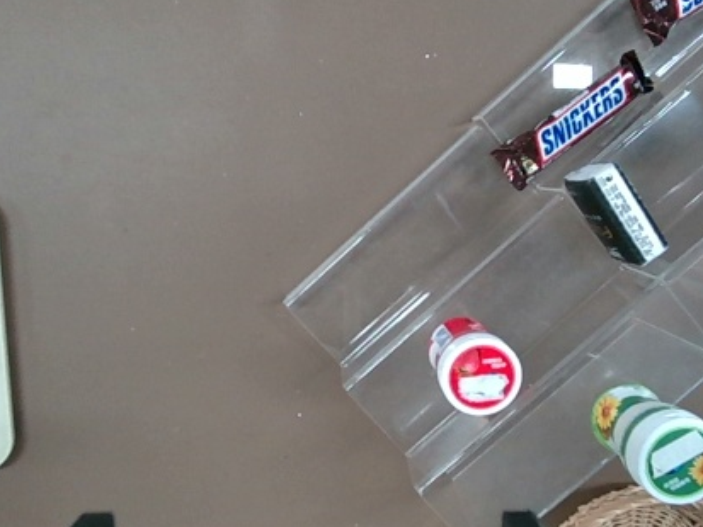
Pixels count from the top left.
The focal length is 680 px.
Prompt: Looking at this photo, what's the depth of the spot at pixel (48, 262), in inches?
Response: Looks like 24.1 inches.

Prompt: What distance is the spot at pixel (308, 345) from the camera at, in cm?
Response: Around 61.7 centimetres.

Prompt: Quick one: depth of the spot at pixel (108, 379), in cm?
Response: The camera is 62.5 centimetres from the spot at pixel (108, 379).

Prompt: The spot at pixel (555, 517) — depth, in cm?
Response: I'd say 64.3 centimetres.

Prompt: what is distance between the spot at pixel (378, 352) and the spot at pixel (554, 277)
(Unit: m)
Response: They're about 0.171 metres apart.

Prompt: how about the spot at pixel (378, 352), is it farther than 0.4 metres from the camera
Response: yes

